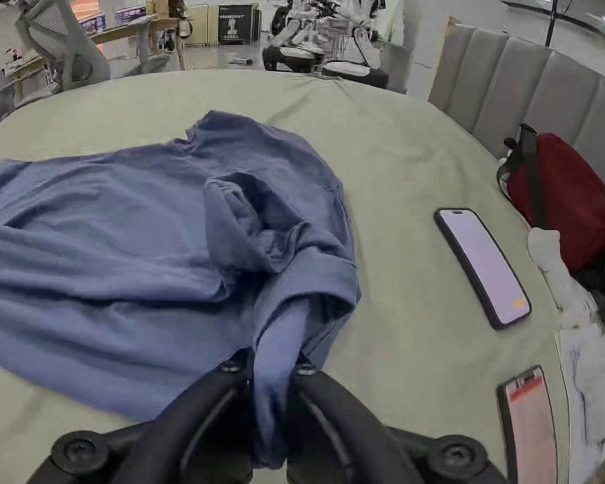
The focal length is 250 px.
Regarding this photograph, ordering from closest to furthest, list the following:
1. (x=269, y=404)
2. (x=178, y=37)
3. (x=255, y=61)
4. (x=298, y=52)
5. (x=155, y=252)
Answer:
(x=269, y=404) → (x=155, y=252) → (x=178, y=37) → (x=298, y=52) → (x=255, y=61)

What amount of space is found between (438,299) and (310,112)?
0.400 metres

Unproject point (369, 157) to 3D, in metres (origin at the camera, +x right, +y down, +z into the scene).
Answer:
(0.100, -0.122, 0.345)

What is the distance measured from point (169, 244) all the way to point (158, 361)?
9.1cm

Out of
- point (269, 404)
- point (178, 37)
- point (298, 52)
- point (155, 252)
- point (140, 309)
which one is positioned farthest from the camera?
point (298, 52)

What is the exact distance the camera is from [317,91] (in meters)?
0.575

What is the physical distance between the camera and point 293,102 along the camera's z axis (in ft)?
1.550

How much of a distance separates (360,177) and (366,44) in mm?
2664

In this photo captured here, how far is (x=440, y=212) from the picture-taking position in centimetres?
27.2

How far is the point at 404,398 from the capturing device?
13.9cm

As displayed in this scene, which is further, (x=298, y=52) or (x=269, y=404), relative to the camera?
(x=298, y=52)

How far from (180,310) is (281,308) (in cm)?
7.3

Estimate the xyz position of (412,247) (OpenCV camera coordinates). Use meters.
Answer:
(0.110, 0.005, 0.235)

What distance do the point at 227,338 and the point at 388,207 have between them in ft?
0.708

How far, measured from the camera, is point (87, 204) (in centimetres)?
18.5

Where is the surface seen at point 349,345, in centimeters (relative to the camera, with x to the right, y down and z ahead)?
(3.4, 7.1, 16.1)

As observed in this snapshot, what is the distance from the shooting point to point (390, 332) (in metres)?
0.172

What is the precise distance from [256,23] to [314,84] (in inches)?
270.96

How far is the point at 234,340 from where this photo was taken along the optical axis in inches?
5.60

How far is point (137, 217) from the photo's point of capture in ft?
0.612

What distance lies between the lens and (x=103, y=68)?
655 mm

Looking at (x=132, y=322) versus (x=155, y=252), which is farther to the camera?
(x=155, y=252)

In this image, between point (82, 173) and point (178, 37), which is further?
point (178, 37)
